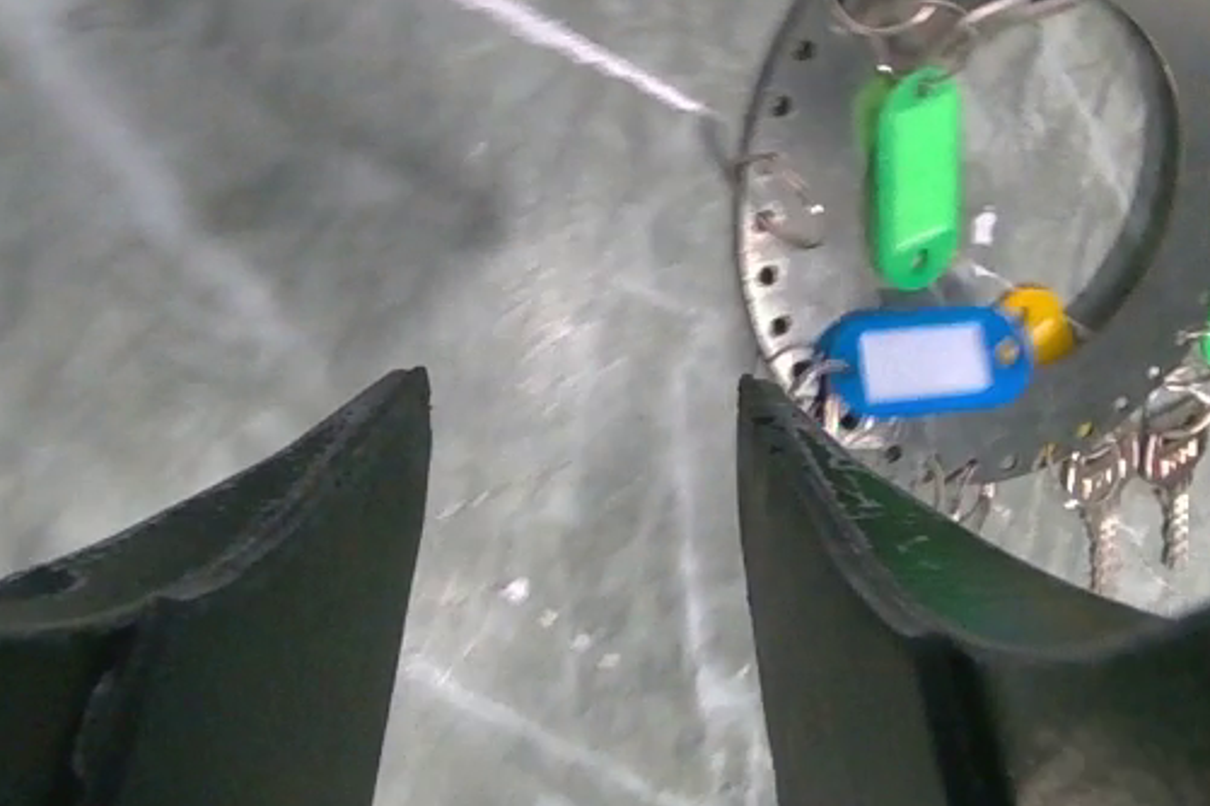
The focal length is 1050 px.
open gripper how much for the blue tag located at [938, 363] (cm)? Number only.
2.2

The length of the green tag located at [916, 158] is what (cm)? Number only.
4.7

how far away is the blue tag located at [938, 363] from the camera in this shot
(in cm) Number only.
22.2

What distance separates the blue tag located at [938, 363] from the green tag located at [916, 158] (cm)? Number only.
4.4

